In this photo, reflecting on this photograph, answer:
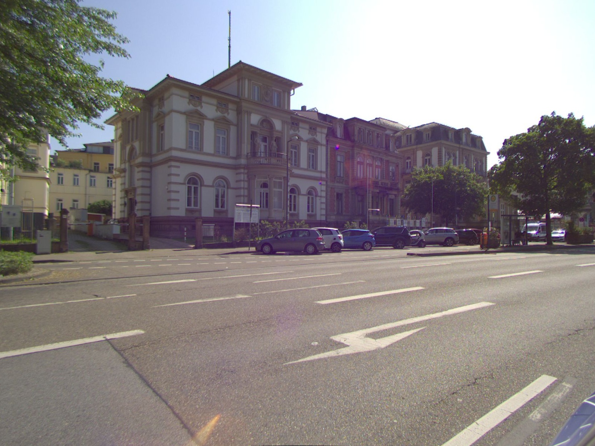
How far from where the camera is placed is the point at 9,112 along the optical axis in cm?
936

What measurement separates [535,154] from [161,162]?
29095 mm

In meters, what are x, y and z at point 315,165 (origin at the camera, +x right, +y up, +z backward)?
(1.87, 5.83, -38.73)

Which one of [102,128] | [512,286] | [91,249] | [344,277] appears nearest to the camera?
[512,286]

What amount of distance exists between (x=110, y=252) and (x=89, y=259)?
2.26 metres

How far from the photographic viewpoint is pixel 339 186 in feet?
134

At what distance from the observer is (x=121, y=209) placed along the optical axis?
34407mm

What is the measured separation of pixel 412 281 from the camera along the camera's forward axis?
9231mm

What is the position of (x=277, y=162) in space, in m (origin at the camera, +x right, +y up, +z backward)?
(-1.74, 4.92, -31.35)

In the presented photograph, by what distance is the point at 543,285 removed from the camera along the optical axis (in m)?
8.73

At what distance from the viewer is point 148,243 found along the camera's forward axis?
946 inches

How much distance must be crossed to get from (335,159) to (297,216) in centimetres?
821

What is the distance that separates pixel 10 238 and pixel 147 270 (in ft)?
35.0

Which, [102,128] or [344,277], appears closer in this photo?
[344,277]

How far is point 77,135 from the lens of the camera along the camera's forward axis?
38.2ft

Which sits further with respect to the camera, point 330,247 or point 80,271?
point 330,247

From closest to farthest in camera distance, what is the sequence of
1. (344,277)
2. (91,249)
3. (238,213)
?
(344,277) → (91,249) → (238,213)

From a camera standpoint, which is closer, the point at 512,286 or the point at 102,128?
the point at 512,286

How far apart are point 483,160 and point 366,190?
38.8 m

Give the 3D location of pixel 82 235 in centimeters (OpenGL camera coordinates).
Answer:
(-1642, -89, -2829)

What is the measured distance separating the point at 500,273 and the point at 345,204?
102 ft

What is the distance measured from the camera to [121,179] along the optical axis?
34.4m

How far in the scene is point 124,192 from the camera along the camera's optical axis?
33.4m
